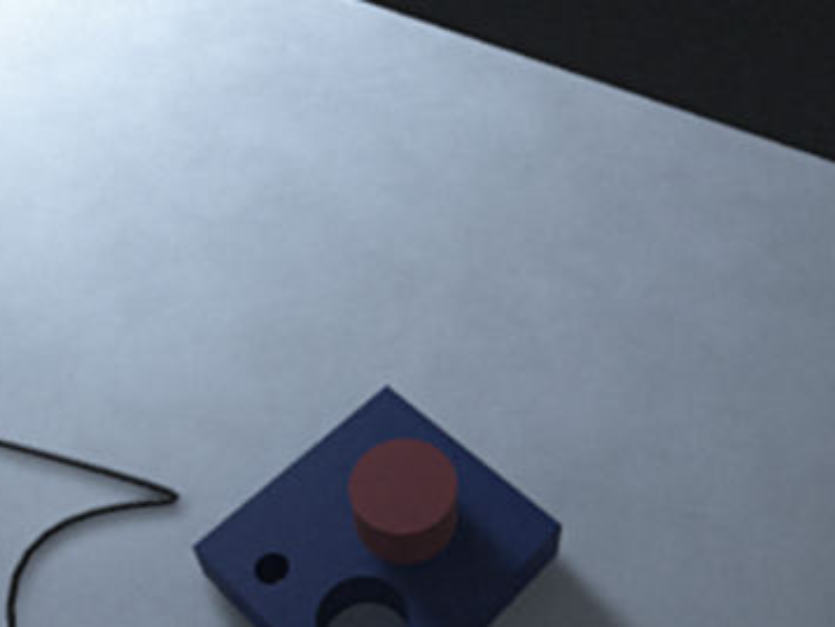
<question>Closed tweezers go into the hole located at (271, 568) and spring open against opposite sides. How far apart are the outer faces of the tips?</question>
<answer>1.7cm</answer>
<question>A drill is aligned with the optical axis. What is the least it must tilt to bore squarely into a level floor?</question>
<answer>39°</answer>
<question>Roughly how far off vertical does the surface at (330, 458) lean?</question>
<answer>90°</answer>
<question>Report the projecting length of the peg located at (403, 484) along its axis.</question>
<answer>3.1cm</answer>
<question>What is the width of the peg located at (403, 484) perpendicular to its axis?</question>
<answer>5.2cm</answer>
